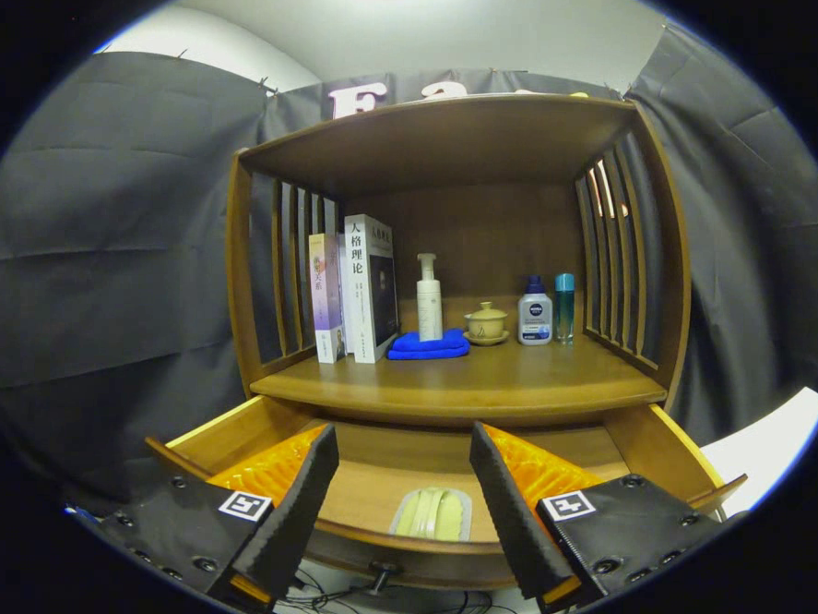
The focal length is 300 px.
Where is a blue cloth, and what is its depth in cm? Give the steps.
Location: (446, 348)
Edge pixels: (392, 346), (468, 342)
Size in pixels = sqrt((468 - 392)**2 + (346 - 342)**2) = 76 px
Physical size ~ 12.6 cm
Depth = focal length * physical size / size in pixels = 300 * 12.6 / 76 = 49.7 cm
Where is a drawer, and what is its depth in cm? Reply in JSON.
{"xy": [397, 459], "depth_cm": 35.7}
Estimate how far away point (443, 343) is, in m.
0.496
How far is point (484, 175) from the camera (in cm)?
53.5
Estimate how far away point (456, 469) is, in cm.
32.6
